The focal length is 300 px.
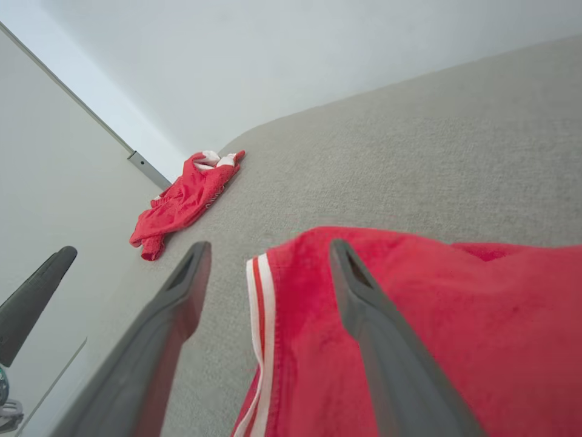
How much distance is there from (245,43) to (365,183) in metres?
0.543

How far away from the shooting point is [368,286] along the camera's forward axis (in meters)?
0.087

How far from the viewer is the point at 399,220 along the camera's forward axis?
0.206 meters

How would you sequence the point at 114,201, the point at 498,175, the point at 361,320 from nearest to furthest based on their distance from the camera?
the point at 361,320, the point at 498,175, the point at 114,201

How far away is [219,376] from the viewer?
0.211m

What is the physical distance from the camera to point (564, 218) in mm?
150

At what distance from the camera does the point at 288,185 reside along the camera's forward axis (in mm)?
320

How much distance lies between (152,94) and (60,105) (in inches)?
11.95

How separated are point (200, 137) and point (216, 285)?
32.05 inches

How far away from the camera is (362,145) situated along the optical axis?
29.6 centimetres

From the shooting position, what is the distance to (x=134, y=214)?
107.7cm

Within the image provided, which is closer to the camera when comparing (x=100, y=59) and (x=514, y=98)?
(x=514, y=98)

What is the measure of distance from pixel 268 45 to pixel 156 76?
0.422m

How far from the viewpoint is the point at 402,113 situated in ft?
0.991

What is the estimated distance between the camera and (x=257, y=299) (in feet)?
0.541

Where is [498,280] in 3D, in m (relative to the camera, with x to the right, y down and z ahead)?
(0.084, 0.025, 0.120)

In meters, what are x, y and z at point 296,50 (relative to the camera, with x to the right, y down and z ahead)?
(0.009, -0.326, 0.600)

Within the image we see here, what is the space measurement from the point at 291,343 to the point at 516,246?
0.403 ft

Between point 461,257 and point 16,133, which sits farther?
point 16,133

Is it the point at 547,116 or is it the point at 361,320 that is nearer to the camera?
the point at 361,320

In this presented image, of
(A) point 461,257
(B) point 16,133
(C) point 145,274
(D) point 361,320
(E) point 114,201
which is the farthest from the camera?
(E) point 114,201

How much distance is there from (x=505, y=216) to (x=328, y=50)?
50.7cm

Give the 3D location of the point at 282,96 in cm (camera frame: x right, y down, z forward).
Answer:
(-2.1, -27.7, 70.0)
